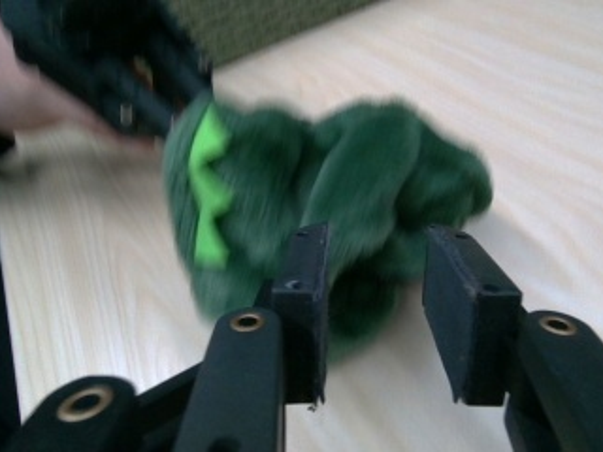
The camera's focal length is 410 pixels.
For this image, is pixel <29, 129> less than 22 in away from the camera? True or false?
true
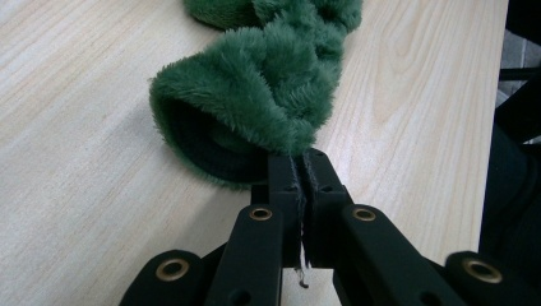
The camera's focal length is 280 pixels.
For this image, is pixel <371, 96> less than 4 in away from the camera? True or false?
false
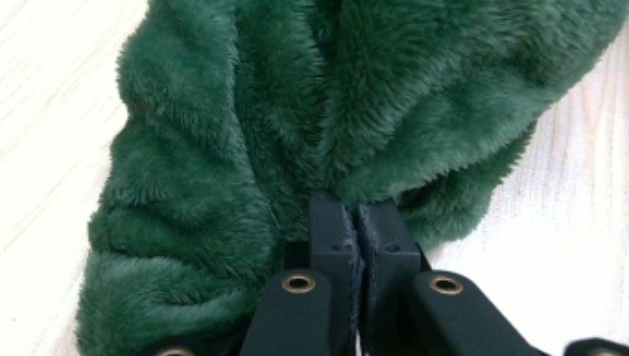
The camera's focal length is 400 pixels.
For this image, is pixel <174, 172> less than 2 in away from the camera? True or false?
false
